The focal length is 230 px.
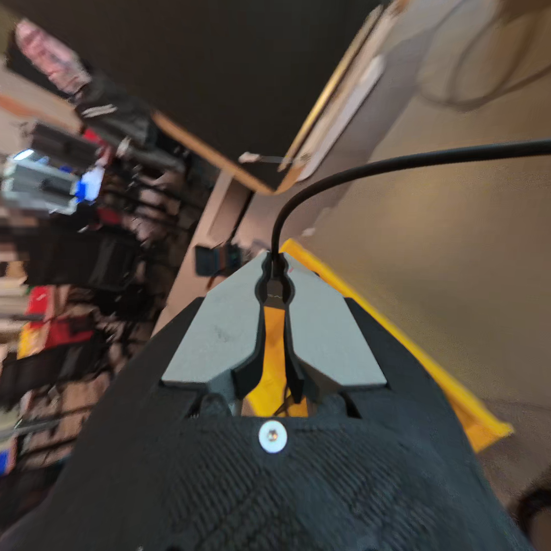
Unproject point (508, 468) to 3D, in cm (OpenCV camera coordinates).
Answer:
(23.8, 19.7, 23.7)

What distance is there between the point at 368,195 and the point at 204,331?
1.207 ft

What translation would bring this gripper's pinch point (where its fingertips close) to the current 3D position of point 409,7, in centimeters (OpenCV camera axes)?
(21.4, -41.0, 21.4)

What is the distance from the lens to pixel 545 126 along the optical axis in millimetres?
252

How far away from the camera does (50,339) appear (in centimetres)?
196.8

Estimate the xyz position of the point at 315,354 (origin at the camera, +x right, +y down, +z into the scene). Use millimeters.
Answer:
(13, 25, 72)

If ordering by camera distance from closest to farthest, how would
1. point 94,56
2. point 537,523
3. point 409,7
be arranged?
point 537,523 → point 94,56 → point 409,7

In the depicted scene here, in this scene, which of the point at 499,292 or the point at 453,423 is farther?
the point at 499,292

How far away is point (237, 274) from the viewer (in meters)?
0.110

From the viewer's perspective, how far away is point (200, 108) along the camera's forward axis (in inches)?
12.34

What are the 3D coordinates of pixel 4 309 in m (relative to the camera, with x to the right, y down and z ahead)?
(-5.326, 0.668, 4.538)

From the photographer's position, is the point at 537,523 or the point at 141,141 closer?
the point at 537,523

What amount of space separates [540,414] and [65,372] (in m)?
2.855

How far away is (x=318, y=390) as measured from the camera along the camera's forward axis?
0.223ft

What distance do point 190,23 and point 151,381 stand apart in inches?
15.79

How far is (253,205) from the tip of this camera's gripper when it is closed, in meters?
0.423

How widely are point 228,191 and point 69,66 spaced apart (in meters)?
1.358

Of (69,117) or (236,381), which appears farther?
(69,117)

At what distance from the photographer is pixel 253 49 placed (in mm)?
294

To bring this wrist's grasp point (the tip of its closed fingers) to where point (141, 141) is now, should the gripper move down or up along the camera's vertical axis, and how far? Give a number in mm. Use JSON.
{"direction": "up", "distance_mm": 832}

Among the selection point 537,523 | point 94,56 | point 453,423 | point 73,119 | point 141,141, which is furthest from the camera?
point 73,119

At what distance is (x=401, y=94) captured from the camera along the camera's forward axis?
0.357 metres

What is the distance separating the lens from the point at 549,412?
225mm

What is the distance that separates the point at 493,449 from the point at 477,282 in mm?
179

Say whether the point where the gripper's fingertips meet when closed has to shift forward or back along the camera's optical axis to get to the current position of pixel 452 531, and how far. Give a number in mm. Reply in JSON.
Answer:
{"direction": "back", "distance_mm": 114}

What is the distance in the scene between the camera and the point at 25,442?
3.170 meters

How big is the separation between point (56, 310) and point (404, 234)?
2848 millimetres
